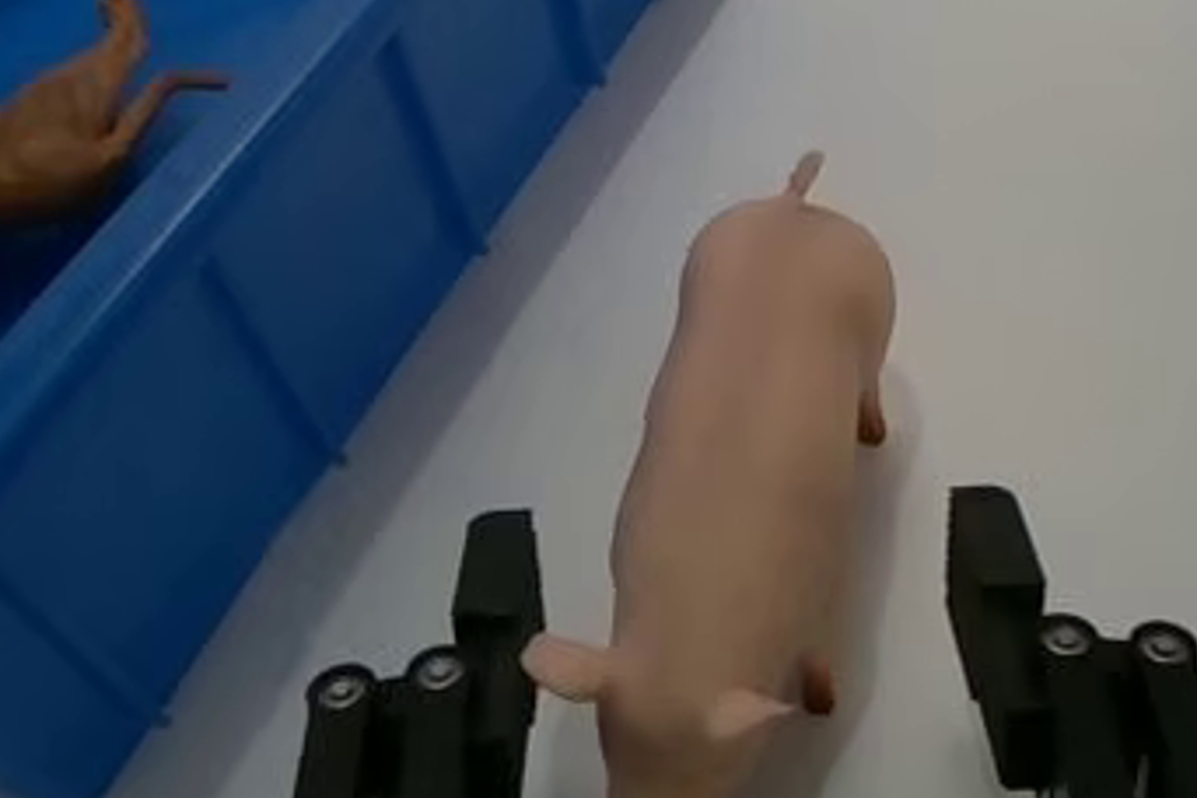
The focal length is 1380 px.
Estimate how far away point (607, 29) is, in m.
0.282
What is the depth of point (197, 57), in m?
0.301
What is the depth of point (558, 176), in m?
0.269
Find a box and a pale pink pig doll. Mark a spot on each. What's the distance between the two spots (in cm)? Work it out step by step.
Box: at (400, 131), depth ≈ 22.0 cm
Pale pink pig doll: at (747, 411), depth ≈ 17.4 cm
Gap in the image plane ≈ 6.6 cm
Depth gap = 22.0 − 17.4 = 4.6 cm
Straight-line distance = √(gap in the image plane² + depth gap²) = √(6.6² + 4.6²) = 8.0 cm
